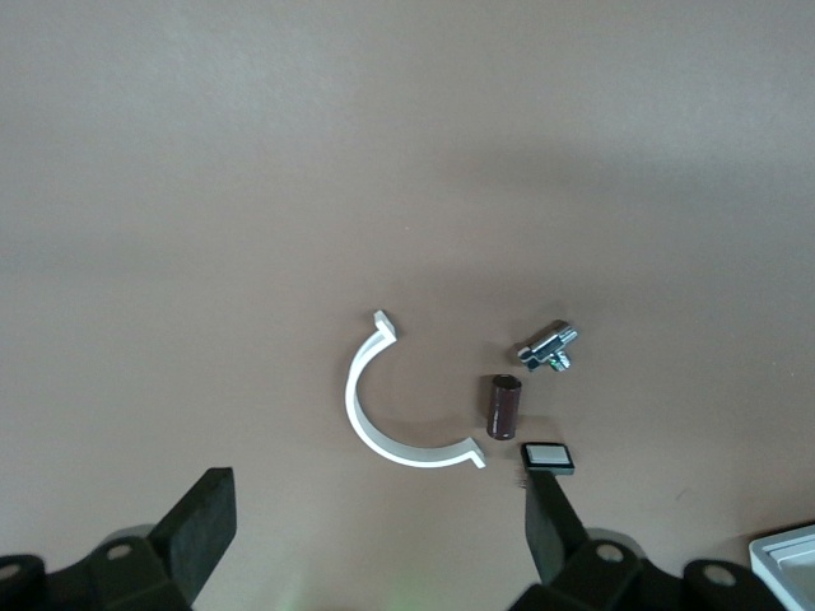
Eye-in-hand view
the white curved clip at (371, 434) offset from the gripper tips along pointing direction: 33.4 centimetres
the small metal fitting at (549, 346) offset from the gripper tips along pointing direction: 30.8 centimetres
the brown cylinder at (504, 406) offset from the gripper tips along pointing direction: 31.8 centimetres
wrist-cam gripper alignment to the small metal fitting at (549, 346): Right 14.1 centimetres, then up 0.1 centimetres
